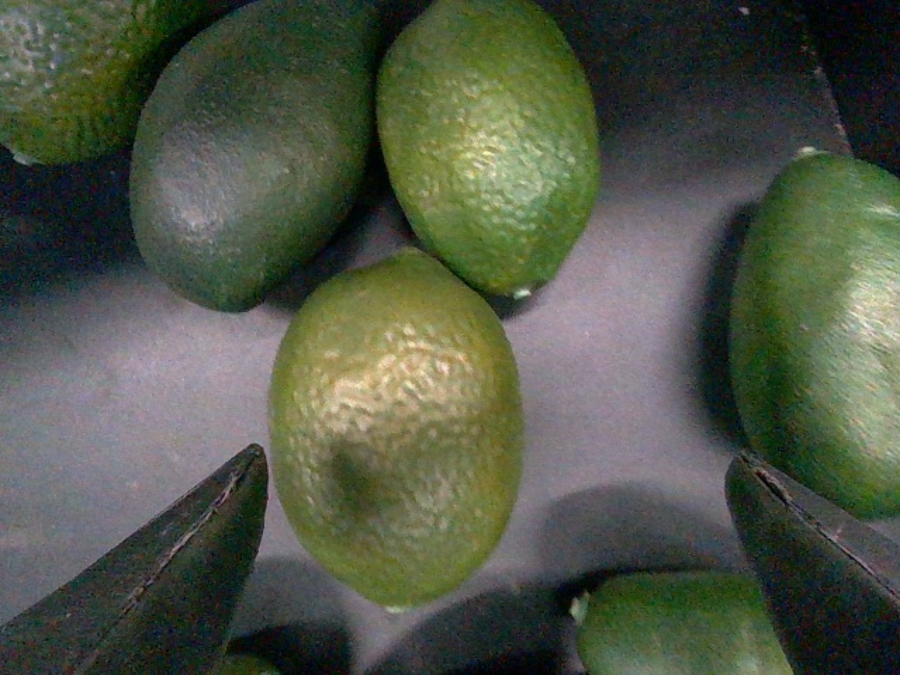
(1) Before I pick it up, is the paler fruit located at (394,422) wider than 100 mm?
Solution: No.
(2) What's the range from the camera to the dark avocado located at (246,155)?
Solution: About 13.2 cm from the camera.
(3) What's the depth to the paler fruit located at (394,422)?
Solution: Estimated at 12.5 cm.
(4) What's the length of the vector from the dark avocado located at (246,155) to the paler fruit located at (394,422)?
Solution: Somewhere around 7.2 cm.
